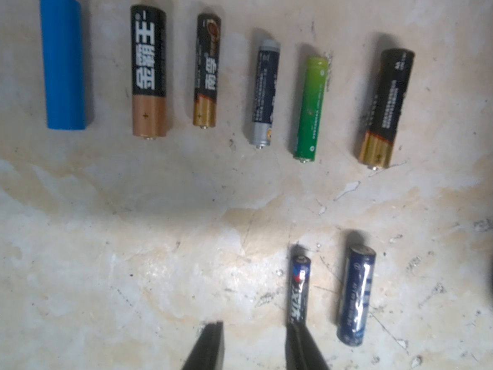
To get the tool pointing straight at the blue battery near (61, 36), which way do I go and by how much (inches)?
3.1 in to the left, 3.3 in up
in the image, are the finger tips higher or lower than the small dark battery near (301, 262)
lower
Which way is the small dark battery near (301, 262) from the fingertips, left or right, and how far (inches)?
0.7 in to the right
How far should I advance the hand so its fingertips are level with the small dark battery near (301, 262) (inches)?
1.7 in
